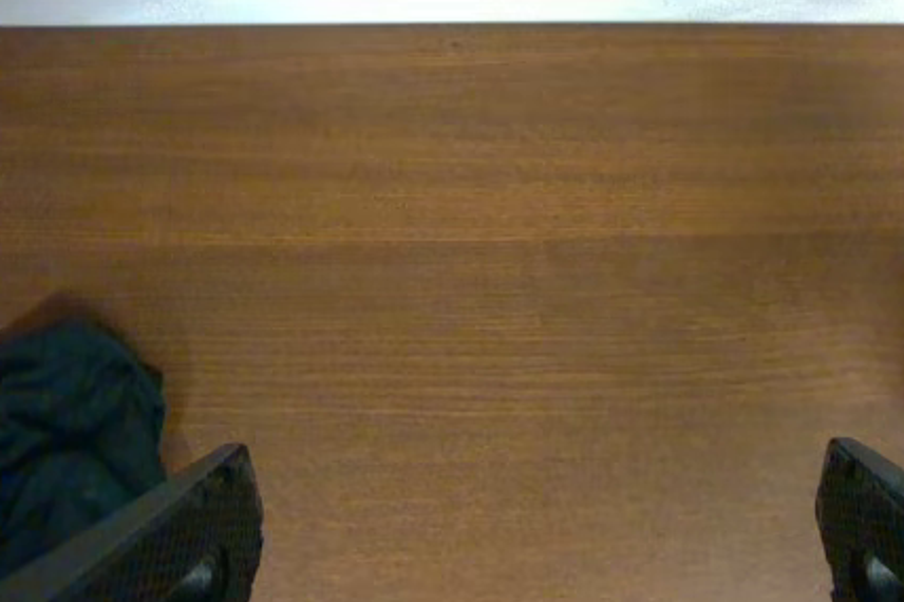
How far left or right should I steer the arm to line up with the black garment near (32, 459)? Reply in plain English.
Answer: The TCP must translate sideways to align with the black garment near (32, 459), by 26.7 cm to the left.
How far should I advance the hand so its fingertips are level with the black garment near (32, 459)? Reply in plain English.
Answer: Measured along the approach axis, the fingertips are short of the black garment near (32, 459) by 19.5 cm.
